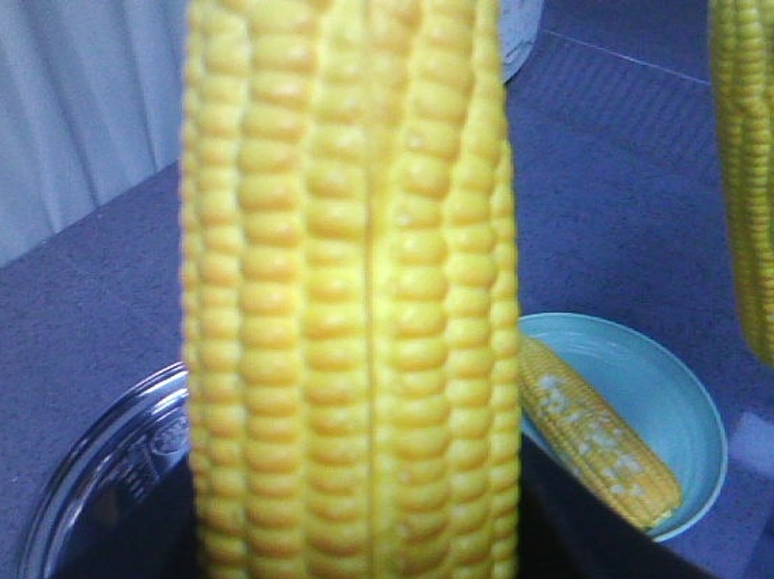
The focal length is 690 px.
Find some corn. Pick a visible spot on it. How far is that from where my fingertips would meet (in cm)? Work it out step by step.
Where the fingertips would meet: at (354, 481), depth ≈ 12.0 cm
Corn: at (348, 268), depth ≈ 8.0 cm
Forward = object depth - fingertip depth = 8.0 - 12.0 = -4.0 cm
Right of the fingertips ≈ -0.1 cm
Down from the fingertips ≈ -3.5 cm
Straight-line distance = √(forward² + right² + down²) = √((-4.0)² + (-0.1)² + (-3.5)²) = 5.3 cm
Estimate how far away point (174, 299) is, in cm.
62.5
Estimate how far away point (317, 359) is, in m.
0.081
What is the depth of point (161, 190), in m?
0.716
